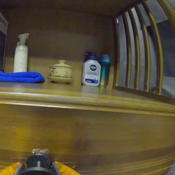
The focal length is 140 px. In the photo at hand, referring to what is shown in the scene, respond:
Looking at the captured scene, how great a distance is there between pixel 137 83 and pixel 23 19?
0.47 metres

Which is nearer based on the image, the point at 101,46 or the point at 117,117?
the point at 117,117

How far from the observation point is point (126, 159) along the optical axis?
6.26 inches

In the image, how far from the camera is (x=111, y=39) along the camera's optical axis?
1.726 feet

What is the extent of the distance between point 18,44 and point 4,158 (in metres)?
0.42

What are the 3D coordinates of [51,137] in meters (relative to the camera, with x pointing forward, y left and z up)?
(0.125, 0.034, -0.058)

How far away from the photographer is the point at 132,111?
0.16m

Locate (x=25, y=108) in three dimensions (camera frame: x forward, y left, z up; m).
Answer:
(0.117, 0.059, -0.022)

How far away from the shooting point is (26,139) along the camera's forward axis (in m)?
0.12

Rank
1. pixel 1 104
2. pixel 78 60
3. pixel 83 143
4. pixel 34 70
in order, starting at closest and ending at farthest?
pixel 1 104 < pixel 83 143 < pixel 34 70 < pixel 78 60

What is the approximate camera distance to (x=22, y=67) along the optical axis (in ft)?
1.27

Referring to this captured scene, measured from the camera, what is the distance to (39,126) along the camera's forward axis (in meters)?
0.12

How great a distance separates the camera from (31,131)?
118mm

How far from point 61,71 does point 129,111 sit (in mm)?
289

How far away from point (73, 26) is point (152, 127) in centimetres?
47.6

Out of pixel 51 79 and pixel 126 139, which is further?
pixel 51 79

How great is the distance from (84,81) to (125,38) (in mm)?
254

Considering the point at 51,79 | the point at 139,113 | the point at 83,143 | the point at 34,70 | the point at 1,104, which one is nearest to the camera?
the point at 1,104

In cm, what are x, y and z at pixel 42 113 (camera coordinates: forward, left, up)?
(12.2, 4.3, -2.9)

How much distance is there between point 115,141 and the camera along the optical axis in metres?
0.15

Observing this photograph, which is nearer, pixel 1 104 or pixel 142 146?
pixel 1 104

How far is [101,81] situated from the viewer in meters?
0.51

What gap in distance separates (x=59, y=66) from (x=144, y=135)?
31.8 cm
